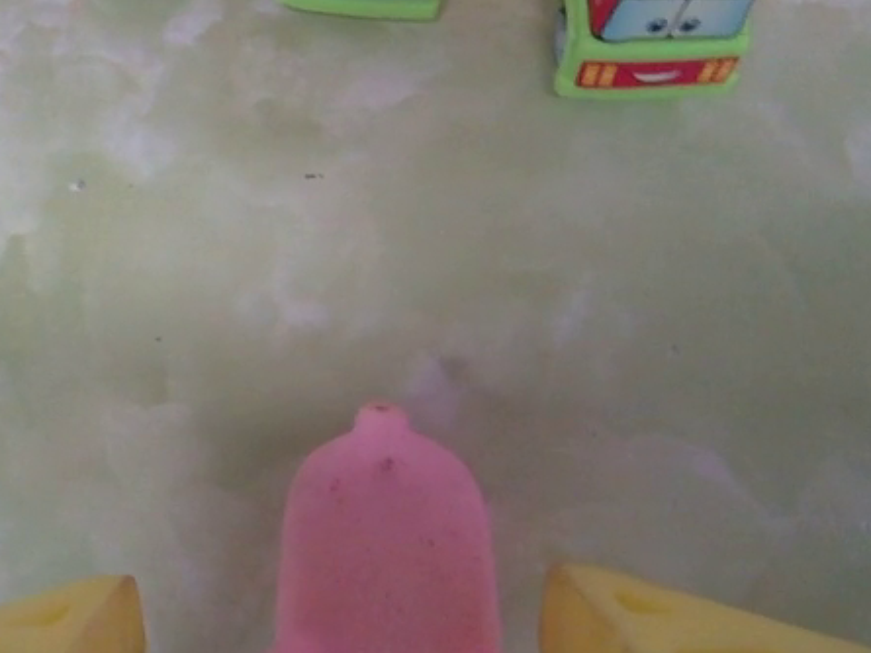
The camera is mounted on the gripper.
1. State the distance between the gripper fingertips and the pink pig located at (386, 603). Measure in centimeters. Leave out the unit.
0.6
